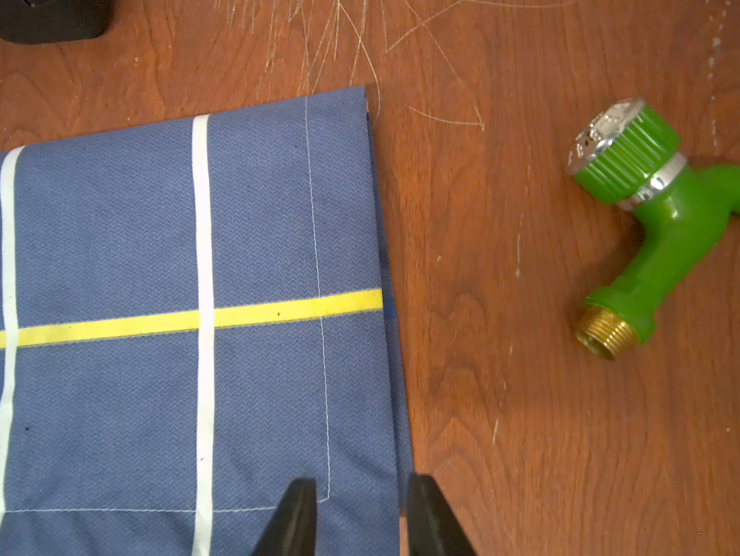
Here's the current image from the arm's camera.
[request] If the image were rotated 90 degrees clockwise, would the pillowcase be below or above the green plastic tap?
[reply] Above.
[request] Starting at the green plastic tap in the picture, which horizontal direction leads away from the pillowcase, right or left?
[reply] Right.
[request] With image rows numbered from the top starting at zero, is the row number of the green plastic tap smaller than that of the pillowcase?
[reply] Yes.
